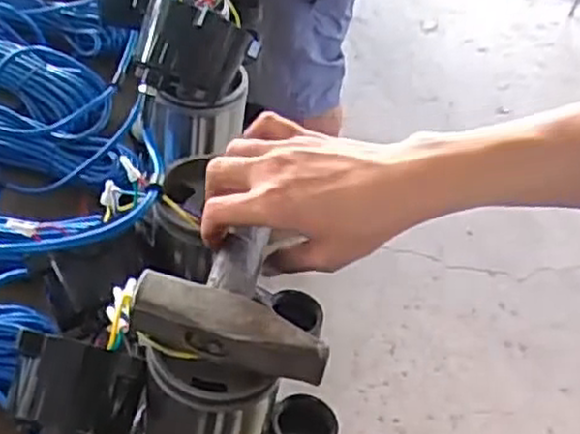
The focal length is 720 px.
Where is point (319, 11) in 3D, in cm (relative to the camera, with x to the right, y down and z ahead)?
(5.8, -42.8, 151.8)

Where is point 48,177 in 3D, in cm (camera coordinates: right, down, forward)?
(-27.7, -4.6, 80.6)

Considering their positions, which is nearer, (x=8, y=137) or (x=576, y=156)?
(x=576, y=156)

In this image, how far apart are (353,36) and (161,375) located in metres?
2.567

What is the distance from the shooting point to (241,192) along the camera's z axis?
0.482m

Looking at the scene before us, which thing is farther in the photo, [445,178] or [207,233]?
[207,233]

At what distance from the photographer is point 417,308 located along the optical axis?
191.7 cm

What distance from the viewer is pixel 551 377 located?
1.780m

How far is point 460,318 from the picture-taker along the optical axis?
190.4 centimetres

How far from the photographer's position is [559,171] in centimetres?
45.1

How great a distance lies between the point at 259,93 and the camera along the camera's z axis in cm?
158.7

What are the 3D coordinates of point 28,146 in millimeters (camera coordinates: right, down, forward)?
(-298, -81, 799)

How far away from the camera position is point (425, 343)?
6.012ft

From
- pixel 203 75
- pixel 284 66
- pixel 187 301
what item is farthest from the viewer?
pixel 284 66

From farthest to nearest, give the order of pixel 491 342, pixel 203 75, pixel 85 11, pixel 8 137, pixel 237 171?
pixel 491 342
pixel 85 11
pixel 8 137
pixel 203 75
pixel 237 171

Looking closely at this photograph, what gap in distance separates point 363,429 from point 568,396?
1.630ft

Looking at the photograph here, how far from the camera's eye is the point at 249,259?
0.493 meters

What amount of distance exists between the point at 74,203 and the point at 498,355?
129.2 centimetres

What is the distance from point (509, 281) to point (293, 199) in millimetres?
1716

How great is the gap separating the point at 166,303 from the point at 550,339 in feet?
5.424

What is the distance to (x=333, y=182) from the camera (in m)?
0.451

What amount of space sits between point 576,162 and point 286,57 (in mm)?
1163

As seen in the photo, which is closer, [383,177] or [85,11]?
[383,177]
